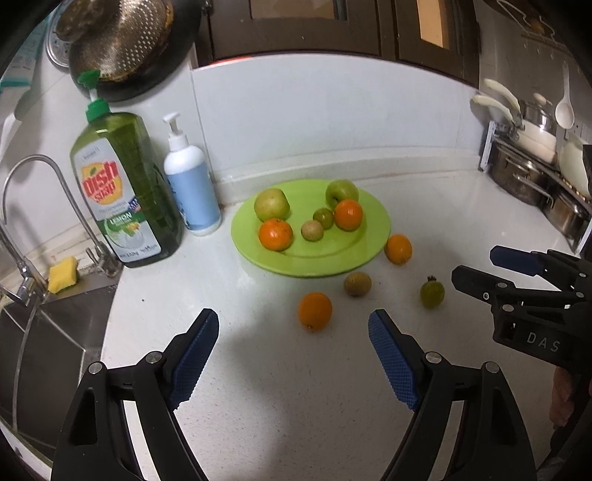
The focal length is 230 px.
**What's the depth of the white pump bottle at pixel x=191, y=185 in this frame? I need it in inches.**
Its depth is about 10.7 in.

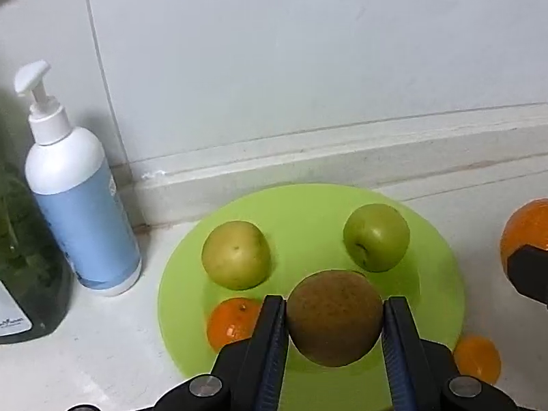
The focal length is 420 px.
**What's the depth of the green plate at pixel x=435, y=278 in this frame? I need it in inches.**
Its depth is about 11.8 in.

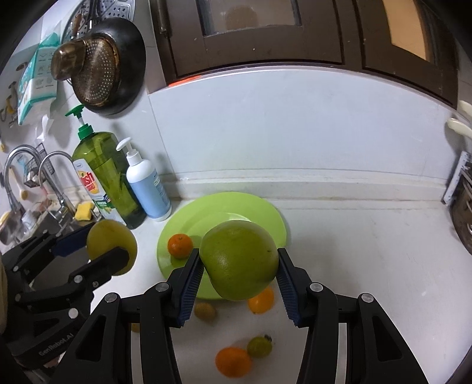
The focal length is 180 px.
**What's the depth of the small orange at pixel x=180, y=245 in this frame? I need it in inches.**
Its depth is about 10.5 in.

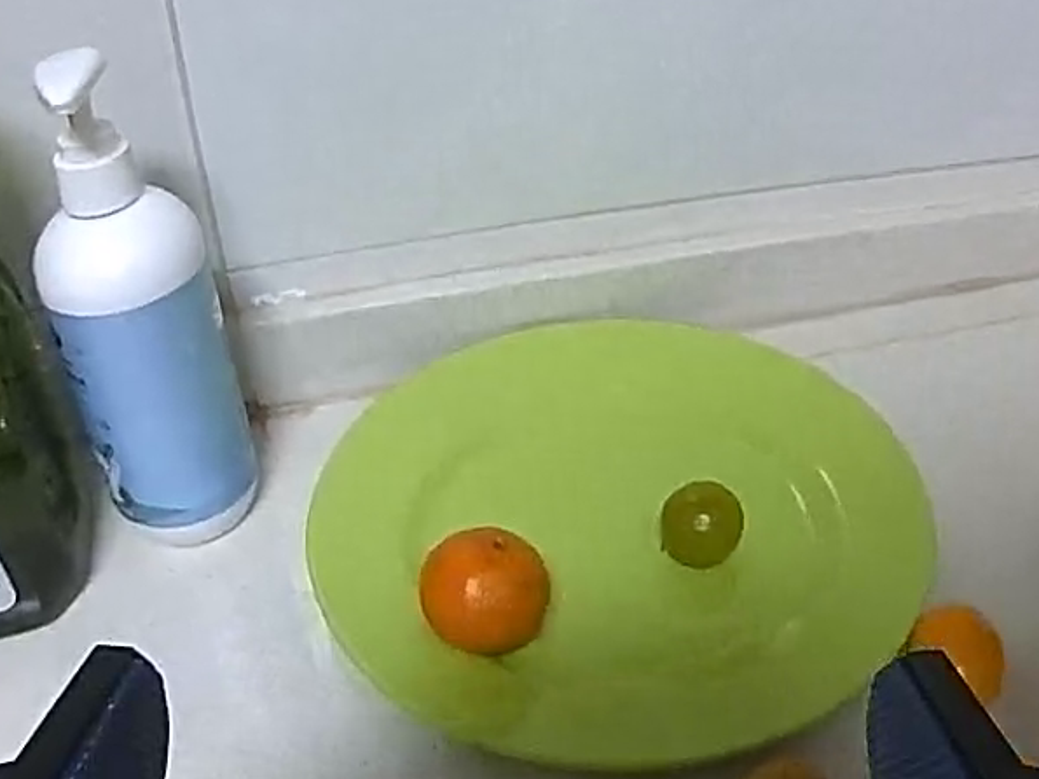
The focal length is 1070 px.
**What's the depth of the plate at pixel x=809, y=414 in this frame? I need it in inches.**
Its depth is about 16.2 in.

